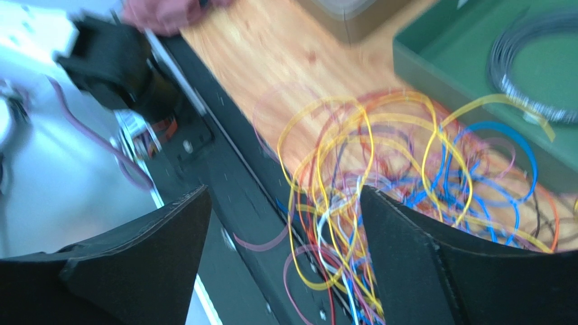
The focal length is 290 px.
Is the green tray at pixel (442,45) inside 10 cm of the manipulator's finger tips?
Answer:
no
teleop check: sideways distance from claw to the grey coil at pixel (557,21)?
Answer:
right: 26.6 cm
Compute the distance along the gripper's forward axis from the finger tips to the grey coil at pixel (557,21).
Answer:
20.5 cm
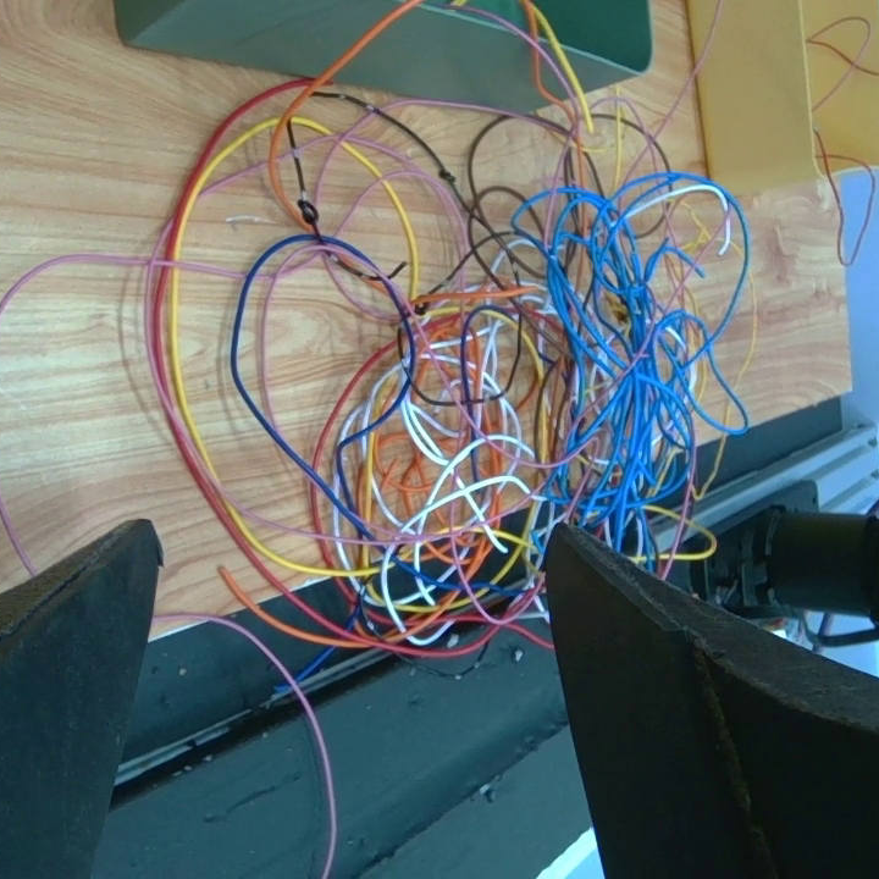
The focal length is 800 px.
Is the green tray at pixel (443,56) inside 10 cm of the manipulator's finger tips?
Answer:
no
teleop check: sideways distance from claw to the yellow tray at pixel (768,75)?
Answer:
right: 22.9 cm
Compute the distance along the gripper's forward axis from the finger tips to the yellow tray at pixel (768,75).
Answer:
36.2 cm
